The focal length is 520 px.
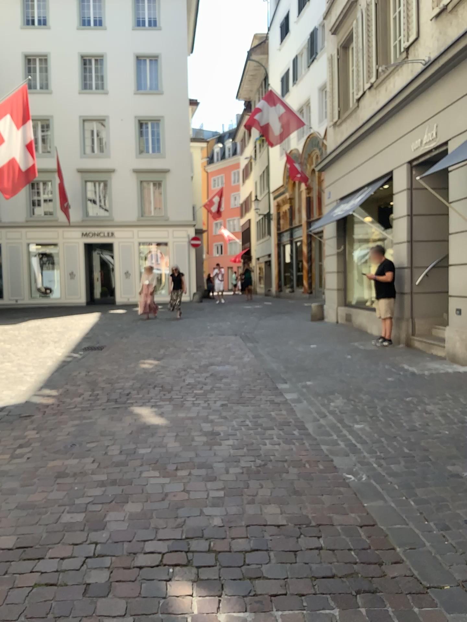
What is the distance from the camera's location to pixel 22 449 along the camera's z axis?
3.81m

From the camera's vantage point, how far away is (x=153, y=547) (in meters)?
2.41

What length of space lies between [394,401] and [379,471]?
1622mm

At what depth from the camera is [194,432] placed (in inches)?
161

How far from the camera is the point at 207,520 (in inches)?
105

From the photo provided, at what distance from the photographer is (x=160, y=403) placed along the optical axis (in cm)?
494

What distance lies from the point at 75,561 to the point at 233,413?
2454 millimetres

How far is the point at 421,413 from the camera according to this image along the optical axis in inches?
176

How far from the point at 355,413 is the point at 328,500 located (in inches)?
68.8

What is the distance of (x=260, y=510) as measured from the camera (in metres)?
2.78

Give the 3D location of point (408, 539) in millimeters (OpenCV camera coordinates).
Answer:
(844, 1117, 2510)

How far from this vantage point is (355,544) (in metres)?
2.45

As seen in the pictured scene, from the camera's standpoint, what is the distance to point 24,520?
269cm

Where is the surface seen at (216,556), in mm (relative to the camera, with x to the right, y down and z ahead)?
(-81, 1117, 2338)

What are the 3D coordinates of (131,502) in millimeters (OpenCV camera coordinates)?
(-569, 1070, 2857)
